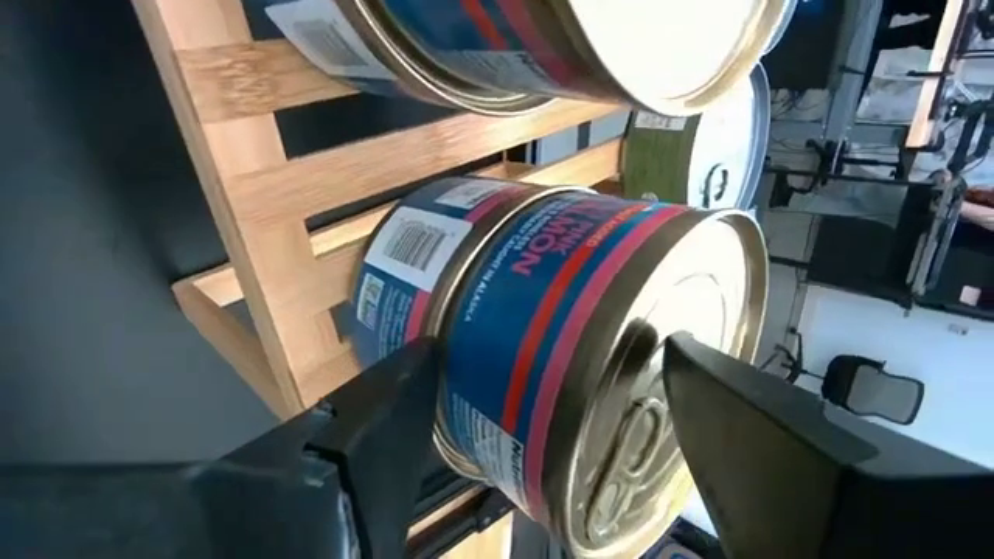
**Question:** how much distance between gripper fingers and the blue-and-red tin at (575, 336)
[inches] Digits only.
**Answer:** 0.7

